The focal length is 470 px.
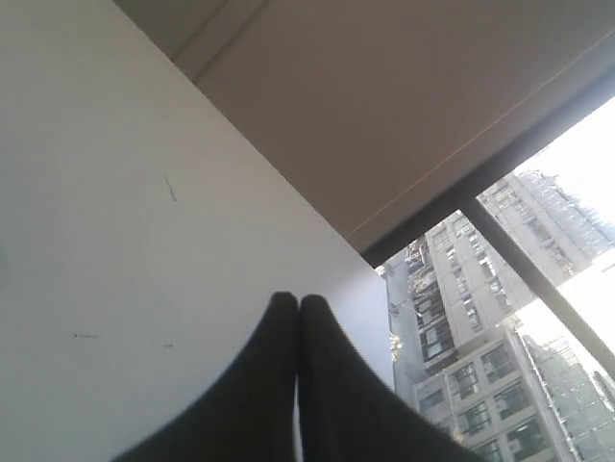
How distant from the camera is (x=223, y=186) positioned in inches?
21.69

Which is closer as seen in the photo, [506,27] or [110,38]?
[110,38]

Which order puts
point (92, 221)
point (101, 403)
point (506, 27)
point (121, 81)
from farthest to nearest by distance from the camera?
point (506, 27) > point (121, 81) > point (92, 221) > point (101, 403)

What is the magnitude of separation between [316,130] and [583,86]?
501mm

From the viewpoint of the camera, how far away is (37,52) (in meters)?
0.47

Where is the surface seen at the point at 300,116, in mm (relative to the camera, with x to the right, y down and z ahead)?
(-12, -179, 909)

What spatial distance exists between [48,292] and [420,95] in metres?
0.75

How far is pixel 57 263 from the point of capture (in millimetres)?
313

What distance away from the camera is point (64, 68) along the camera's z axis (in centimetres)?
48.0

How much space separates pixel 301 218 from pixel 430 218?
46.3 centimetres

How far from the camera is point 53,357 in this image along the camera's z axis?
26.8 centimetres

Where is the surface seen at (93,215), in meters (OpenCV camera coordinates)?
(-0.164, 0.004, 0.368)

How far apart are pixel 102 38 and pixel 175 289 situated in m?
0.38

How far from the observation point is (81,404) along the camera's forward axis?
262mm

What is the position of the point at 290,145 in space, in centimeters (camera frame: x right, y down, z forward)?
(-3.1, -12.8, 94.0)

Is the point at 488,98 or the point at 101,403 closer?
the point at 101,403

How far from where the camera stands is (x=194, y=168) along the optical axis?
53.1 cm

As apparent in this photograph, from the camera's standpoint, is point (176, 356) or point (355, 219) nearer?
point (176, 356)

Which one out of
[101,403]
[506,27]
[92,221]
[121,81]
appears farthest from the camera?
[506,27]

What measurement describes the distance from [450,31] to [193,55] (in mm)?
459

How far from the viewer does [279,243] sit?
0.56 metres

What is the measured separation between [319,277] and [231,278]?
159 millimetres

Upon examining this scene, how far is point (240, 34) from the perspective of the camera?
2.799 feet
